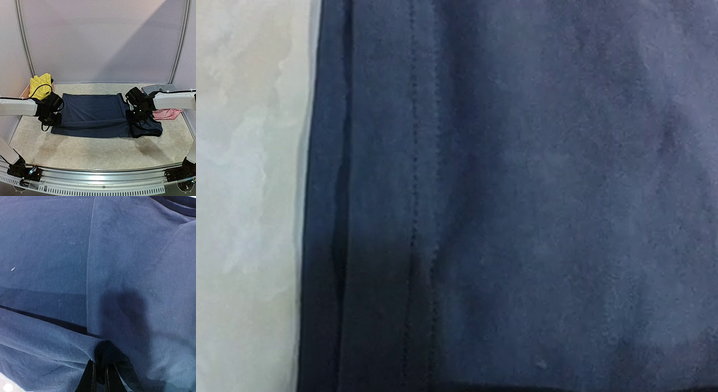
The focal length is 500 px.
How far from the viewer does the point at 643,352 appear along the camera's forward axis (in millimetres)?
126

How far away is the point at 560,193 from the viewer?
0.422 feet

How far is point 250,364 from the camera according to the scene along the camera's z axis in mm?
120

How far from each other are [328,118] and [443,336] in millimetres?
63

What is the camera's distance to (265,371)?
0.12 metres

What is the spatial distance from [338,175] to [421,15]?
0.05m

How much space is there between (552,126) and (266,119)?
0.08m

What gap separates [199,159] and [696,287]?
14.1 centimetres

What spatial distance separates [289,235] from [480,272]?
0.163 feet

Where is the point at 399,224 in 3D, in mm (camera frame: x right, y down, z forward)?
(-14, 7, 124)

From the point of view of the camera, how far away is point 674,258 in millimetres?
129

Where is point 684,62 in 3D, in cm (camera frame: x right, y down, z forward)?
(6.7, -3.9, 13.5)

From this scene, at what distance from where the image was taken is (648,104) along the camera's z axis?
0.13 metres

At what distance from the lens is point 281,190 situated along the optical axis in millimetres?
126

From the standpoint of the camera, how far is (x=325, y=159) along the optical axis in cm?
12.5

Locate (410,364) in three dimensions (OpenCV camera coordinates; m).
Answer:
(-0.011, 0.042, 0.120)

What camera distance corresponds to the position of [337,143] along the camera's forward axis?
0.412 ft

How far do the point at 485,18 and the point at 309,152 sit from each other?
59mm
